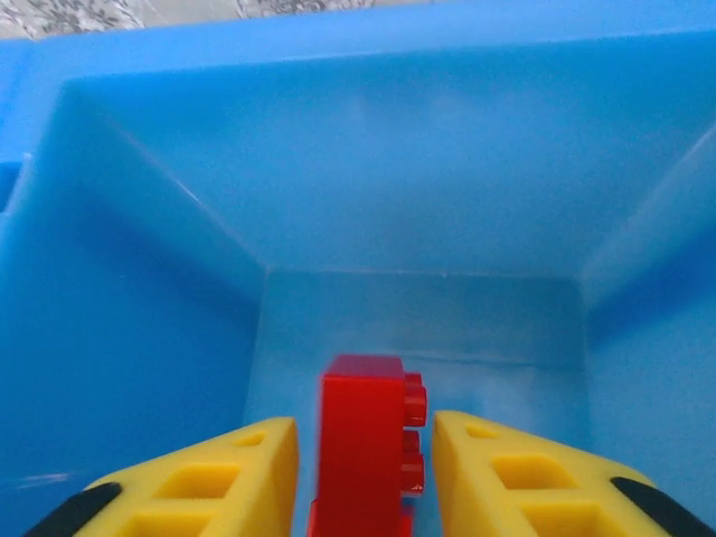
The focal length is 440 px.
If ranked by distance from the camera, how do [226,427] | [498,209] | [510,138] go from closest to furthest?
[510,138]
[498,209]
[226,427]

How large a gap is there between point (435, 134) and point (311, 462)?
122 mm

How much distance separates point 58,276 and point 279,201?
59mm

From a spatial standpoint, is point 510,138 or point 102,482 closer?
point 102,482

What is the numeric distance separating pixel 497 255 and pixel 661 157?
0.205 feet

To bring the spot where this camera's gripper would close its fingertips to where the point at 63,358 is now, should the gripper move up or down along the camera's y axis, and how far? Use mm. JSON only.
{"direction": "up", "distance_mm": 17}

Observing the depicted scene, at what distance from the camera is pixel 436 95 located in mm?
84

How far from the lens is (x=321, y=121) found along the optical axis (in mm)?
93

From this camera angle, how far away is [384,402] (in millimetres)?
89

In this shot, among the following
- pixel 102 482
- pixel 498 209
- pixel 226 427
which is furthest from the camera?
pixel 226 427

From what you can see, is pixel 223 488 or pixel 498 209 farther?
pixel 498 209

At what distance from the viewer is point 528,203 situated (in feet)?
0.39

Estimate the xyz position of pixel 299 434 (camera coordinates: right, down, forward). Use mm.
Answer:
(-22, 61, 161)

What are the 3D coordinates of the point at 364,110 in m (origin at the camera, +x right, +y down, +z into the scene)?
(0.001, -0.033, 0.089)

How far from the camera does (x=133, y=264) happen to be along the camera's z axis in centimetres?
10.9

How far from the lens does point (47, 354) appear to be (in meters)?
0.09

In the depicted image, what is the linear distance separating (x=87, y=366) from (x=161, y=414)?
0.03 m

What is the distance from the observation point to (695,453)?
91 mm

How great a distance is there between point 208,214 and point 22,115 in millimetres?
57

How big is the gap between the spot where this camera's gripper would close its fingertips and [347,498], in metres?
0.01

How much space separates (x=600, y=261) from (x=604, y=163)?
0.05 m

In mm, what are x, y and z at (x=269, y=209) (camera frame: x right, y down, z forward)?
(-28, -18, 134)

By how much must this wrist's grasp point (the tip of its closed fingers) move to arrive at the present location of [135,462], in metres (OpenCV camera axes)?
(-0.058, 0.014, 0.017)

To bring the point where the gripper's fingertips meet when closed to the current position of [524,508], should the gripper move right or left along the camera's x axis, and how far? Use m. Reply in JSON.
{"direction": "right", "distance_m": 0.021}

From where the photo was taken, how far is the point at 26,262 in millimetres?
82

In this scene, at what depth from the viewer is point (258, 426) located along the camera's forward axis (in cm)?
8.4

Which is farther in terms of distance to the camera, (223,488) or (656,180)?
(656,180)
